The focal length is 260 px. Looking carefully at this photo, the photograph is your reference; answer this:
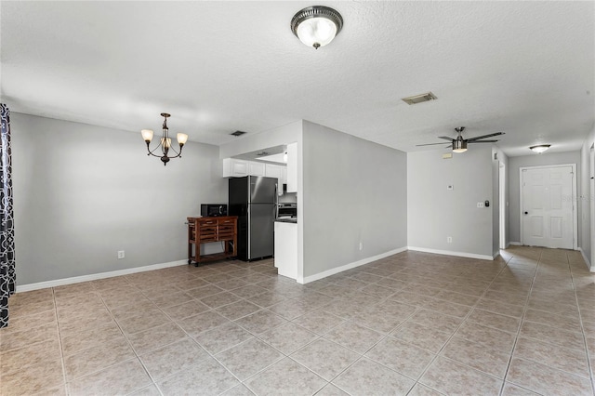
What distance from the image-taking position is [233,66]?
2.38m

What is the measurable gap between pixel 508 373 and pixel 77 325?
382 cm

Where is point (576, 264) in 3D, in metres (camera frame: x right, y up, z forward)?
(5.33, -1.27, 5.03)

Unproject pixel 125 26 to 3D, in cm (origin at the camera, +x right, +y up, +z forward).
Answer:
(-119, 119, 183)

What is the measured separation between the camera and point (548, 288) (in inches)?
145

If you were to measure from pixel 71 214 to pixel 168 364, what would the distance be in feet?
11.0

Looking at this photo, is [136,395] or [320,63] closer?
[136,395]

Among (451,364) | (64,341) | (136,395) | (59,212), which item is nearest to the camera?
(136,395)

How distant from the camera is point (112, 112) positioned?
360 cm

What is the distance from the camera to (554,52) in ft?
6.98

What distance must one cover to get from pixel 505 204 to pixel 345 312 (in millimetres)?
6277

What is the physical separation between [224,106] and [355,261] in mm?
3480

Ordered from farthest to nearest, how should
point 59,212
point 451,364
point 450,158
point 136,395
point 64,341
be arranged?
point 450,158
point 59,212
point 64,341
point 451,364
point 136,395

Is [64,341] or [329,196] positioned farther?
[329,196]

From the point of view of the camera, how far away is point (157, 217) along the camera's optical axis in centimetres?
488

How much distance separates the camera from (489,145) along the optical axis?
5.46 m

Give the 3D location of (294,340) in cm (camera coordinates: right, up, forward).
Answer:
(-3, -128, 237)

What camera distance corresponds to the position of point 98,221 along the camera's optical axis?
14.0 ft

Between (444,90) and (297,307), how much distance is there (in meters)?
2.95

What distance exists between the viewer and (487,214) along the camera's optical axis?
5516mm

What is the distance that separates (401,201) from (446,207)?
990 mm

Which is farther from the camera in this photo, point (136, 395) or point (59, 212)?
point (59, 212)

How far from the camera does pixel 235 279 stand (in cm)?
420
